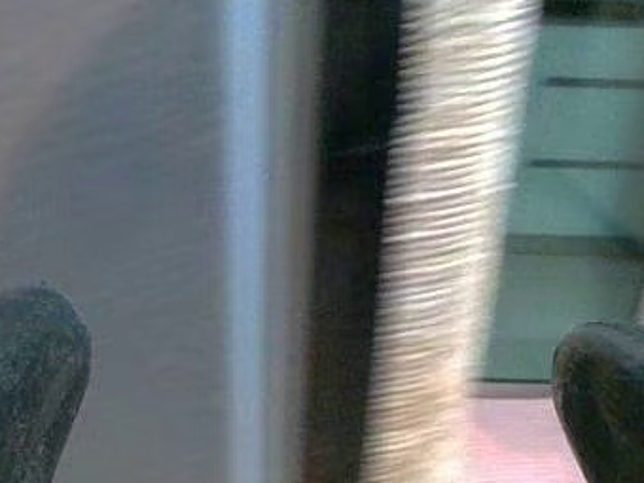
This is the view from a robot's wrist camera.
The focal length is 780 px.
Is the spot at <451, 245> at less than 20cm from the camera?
yes
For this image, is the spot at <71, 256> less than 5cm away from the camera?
no
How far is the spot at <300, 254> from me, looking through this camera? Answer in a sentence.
The distance between the lens and the spot at <300, 254> is 13.0cm.
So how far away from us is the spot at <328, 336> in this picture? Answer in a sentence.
From where the picture was taken, the spot at <328, 336> is about 13.8cm away.
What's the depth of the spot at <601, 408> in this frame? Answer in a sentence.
From where the picture was taken, the spot at <601, 408> is about 9.1cm away.
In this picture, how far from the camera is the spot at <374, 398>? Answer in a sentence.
The z-distance from the camera to the spot at <374, 398> is 14.3cm.
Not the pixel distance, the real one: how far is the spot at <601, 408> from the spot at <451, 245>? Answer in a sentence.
Taking depth into account, the spot at <601, 408> and the spot at <451, 245> are 4.5cm apart.
